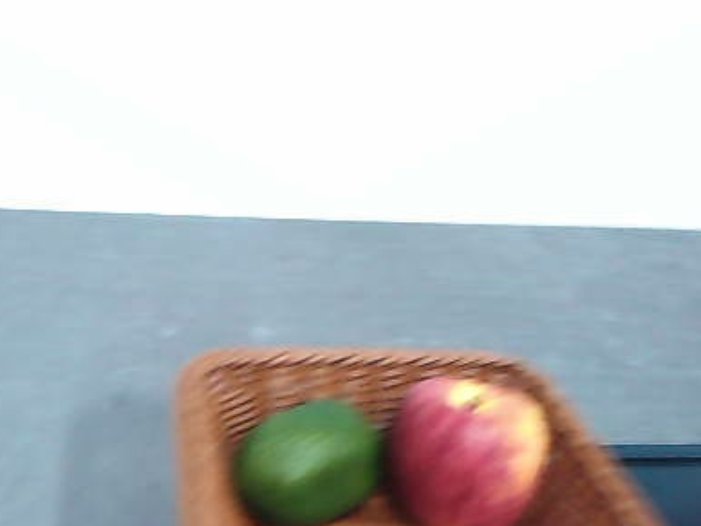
1. I need the green round fruit at pixel (309, 461) at the red-yellow apple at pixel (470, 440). Do I move it left or right in the picture?
right
2. Is the green round fruit at pixel (309, 461) less than 20 centimeters wide?
yes
